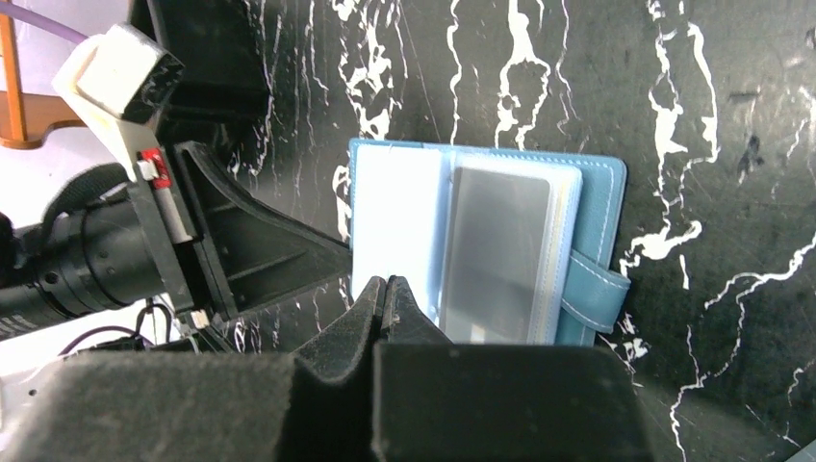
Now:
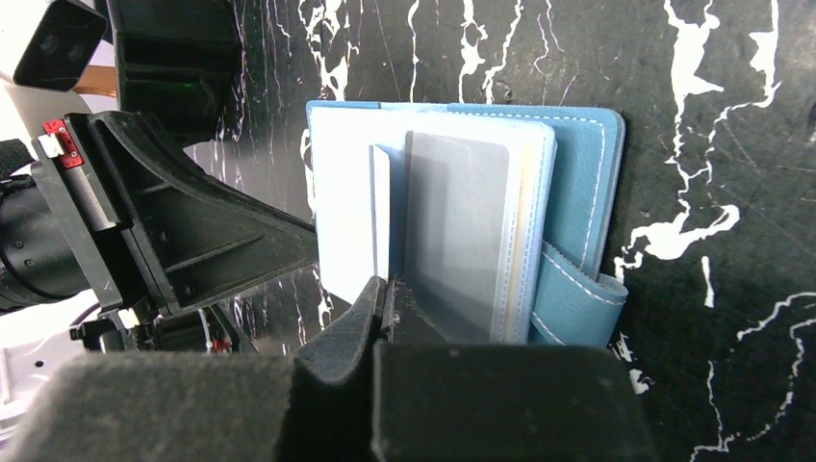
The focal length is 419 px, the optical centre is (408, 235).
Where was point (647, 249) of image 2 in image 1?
[643, 253]
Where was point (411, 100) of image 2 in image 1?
[452, 145]
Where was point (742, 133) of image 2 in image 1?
[700, 177]
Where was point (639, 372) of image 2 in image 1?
[640, 340]
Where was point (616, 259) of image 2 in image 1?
[621, 260]
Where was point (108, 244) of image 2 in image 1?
[183, 255]
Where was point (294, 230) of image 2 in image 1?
[333, 246]
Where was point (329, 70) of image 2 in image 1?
[369, 119]
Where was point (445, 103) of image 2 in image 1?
[486, 147]
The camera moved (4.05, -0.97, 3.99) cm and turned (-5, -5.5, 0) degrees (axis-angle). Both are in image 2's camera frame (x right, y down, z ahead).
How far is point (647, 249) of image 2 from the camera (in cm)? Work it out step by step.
Match in image 1: (643, 253)
Lens distortion: small
With the camera's turn undone = (643, 253) rotated by (5, 5.5, 0) degrees = (699, 216)
Parallax in x = 699 - 647 = 52 px
Pixels from centre = 699 - 408 = 291 px
Depth = (focal length * move right - pixels from centre * move ahead) / parallax = (419 * 4.05 - 291 * 3.99) / 52 = (1696.95 - 1161.09) / 52 = 535.86 / 52 = 10.3 cm
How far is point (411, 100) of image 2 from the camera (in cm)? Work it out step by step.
Match in image 1: (452, 145)
Lens distortion: small
With the camera's turn undone = (452, 145) rotated by (5, 5.5, 0) degrees = (495, 104)
Parallax in x = 495 - 411 = 84 px
Pixels from centre = 495 - 408 = 87 px
Depth = (focal length * move right - pixels from centre * move ahead) / parallax = (419 * 4.05 - 87 * 3.99) / 84 = (1696.95 - 347.13) / 84 = 1349.82 / 84 = 16.1 cm
